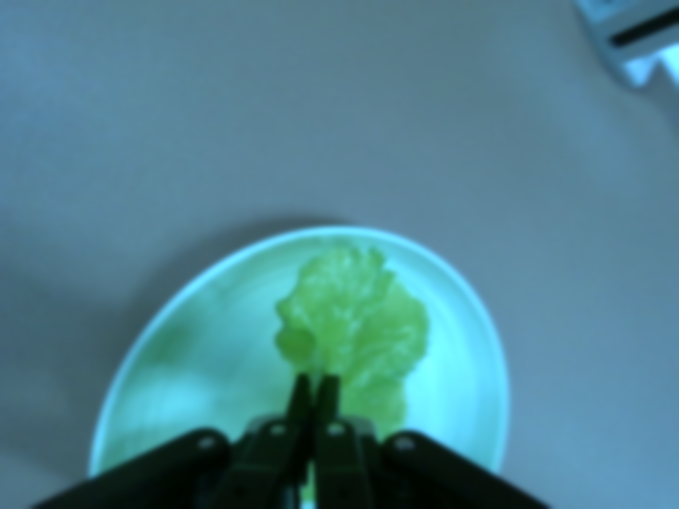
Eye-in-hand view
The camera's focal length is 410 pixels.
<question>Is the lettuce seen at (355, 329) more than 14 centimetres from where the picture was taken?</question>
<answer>yes</answer>
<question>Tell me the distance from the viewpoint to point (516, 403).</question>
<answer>about 26.4 centimetres</answer>
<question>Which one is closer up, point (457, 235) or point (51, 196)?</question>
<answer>point (51, 196)</answer>
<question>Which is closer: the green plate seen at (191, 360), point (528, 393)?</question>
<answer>the green plate seen at (191, 360)</answer>
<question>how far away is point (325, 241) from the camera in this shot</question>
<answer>about 17.8 centimetres</answer>
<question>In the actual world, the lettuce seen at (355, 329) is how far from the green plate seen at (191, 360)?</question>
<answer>about 7.2 centimetres</answer>
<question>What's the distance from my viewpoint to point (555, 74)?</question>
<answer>about 26.1 centimetres</answer>
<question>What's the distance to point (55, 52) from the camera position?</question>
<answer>about 16.0 centimetres</answer>
